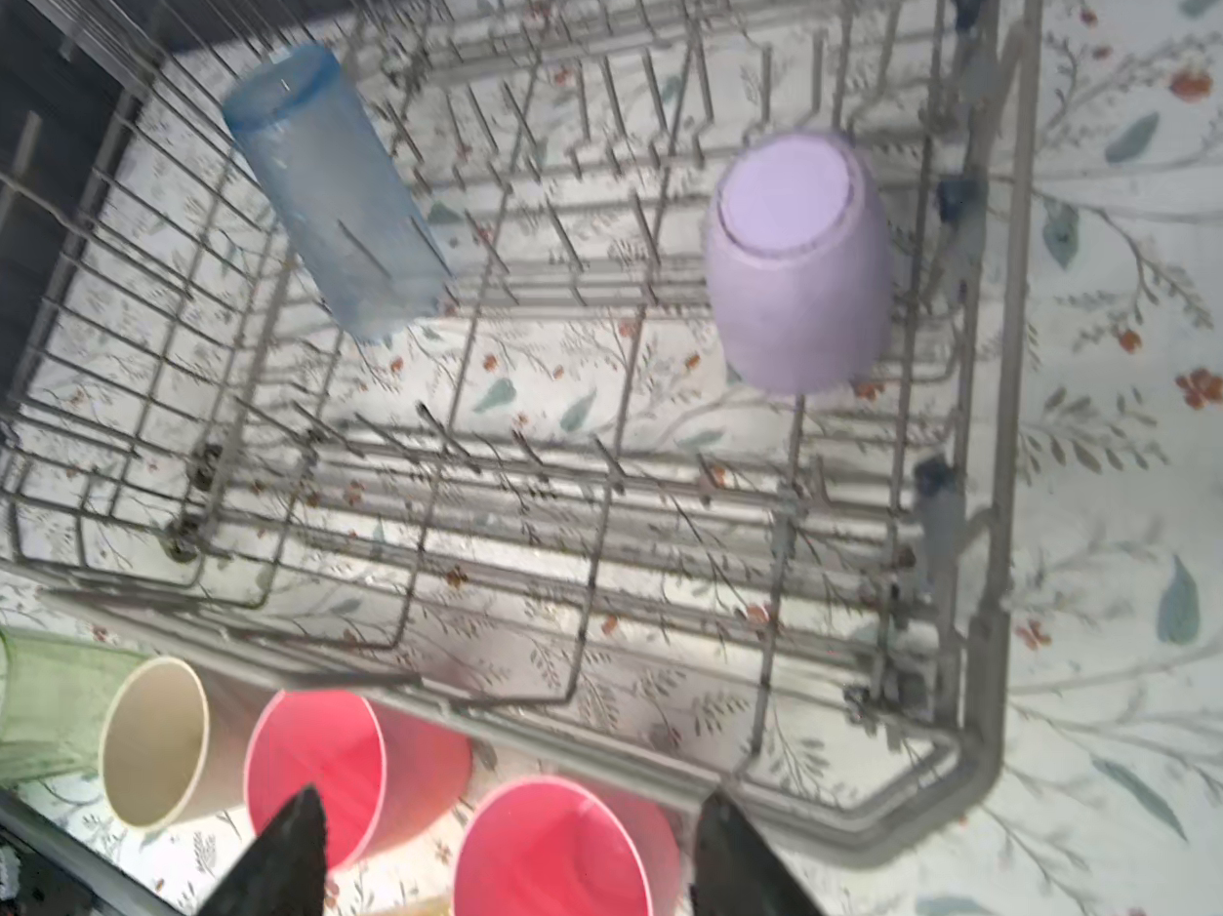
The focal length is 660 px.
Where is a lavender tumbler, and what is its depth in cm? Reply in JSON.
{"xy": [799, 256], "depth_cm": 22.6}
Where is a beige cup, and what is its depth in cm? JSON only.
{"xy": [182, 715], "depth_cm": 38.0}
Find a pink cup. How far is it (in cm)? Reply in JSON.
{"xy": [565, 890], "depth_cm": 31.9}
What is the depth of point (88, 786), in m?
0.490
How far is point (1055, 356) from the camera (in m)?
0.312
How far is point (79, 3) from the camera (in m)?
0.729
